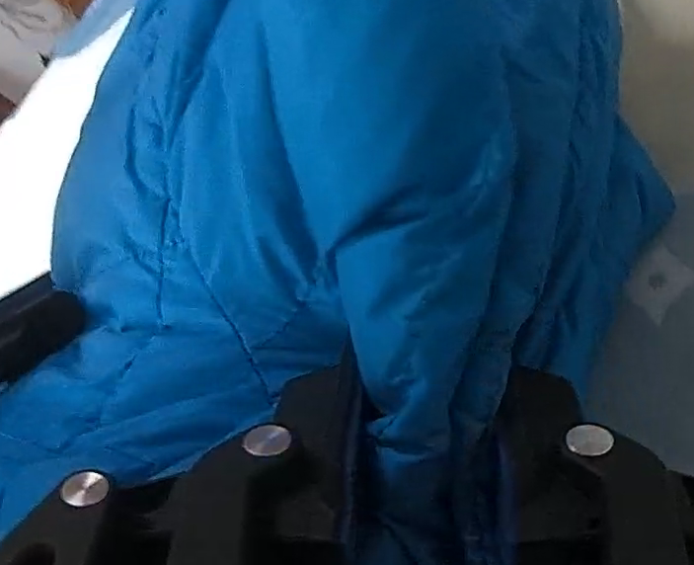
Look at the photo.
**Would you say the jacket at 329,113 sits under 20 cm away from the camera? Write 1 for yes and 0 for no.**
1

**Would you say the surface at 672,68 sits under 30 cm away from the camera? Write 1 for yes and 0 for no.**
1

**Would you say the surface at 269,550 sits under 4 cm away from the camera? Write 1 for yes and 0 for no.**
0

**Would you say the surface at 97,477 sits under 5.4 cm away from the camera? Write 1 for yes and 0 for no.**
0

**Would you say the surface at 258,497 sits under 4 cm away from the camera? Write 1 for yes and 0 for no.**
0

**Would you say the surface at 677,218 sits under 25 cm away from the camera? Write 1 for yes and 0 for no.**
1

